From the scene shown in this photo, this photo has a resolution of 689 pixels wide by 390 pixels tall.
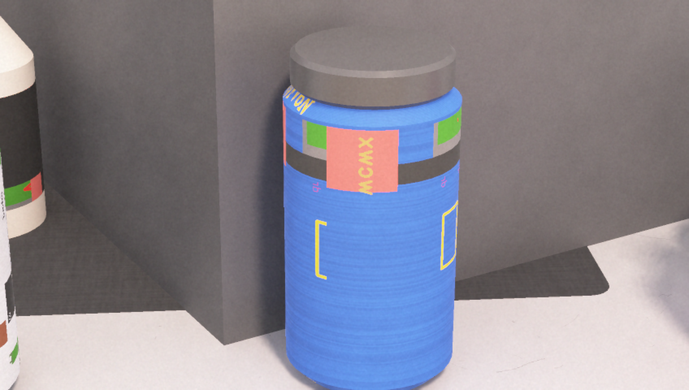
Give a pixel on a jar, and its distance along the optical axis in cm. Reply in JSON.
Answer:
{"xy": [370, 206], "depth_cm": 54.4}

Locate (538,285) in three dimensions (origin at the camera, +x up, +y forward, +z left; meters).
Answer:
(-0.042, 0.675, -0.090)

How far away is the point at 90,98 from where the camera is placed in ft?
2.309

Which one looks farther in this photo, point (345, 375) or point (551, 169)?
point (551, 169)

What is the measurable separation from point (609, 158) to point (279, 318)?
0.188 meters

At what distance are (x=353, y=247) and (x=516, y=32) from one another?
152 millimetres

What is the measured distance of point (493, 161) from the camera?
66.6 centimetres

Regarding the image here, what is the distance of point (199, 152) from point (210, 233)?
3.5 centimetres

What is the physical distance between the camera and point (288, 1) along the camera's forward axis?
1.904 ft

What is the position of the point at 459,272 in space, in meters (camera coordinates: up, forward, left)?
(-0.036, 0.678, -0.054)

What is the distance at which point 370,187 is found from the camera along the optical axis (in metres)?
0.541

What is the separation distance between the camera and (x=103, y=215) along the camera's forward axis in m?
0.721

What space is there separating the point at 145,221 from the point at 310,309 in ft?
0.437

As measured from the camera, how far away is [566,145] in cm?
68.7

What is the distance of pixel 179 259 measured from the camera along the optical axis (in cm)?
64.5

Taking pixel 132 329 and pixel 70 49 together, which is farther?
pixel 70 49

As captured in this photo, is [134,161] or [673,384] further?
[134,161]

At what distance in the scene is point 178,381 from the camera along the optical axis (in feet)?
1.944
